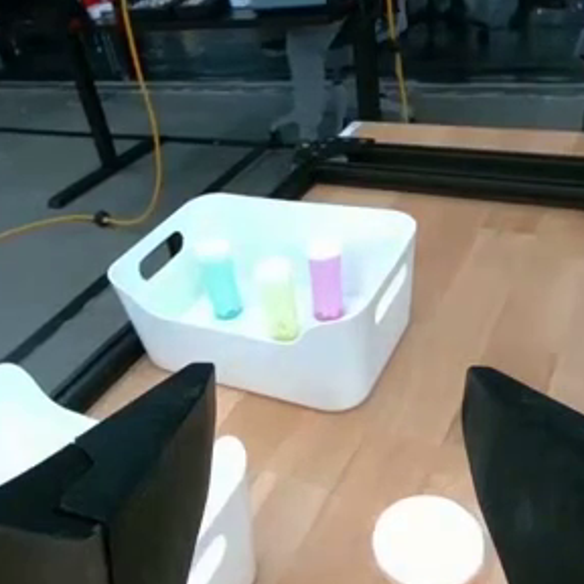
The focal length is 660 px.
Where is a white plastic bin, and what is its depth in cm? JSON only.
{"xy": [315, 372], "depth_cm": 42.2}
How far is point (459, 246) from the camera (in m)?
0.59
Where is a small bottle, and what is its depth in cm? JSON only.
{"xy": [274, 282], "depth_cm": 47.7}
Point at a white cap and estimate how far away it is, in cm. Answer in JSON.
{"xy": [428, 536], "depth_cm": 27.8}
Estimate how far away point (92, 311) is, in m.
2.19
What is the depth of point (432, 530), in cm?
28.0
